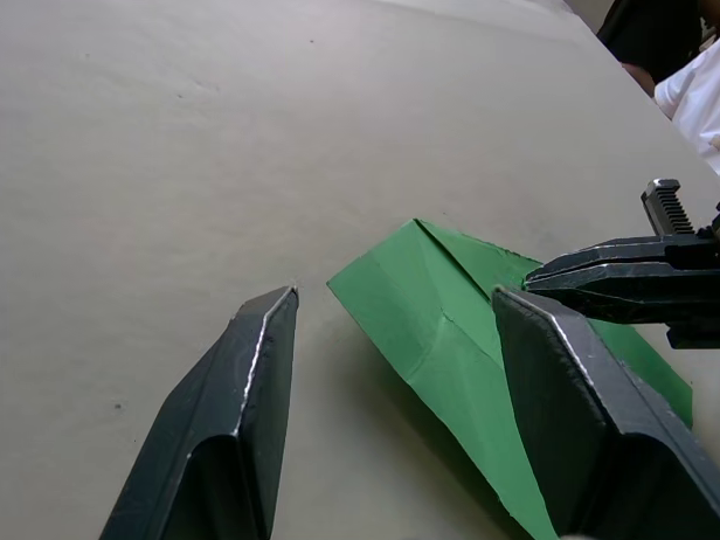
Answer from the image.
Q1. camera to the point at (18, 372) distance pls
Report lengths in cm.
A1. 9.3 cm.

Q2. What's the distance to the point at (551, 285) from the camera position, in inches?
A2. 7.1 in.

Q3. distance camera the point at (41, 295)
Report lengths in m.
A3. 0.103 m.

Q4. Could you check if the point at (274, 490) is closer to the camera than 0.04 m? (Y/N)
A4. N.

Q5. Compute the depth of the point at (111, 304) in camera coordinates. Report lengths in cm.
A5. 10.8 cm.

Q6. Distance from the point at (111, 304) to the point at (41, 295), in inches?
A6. 0.6 in.

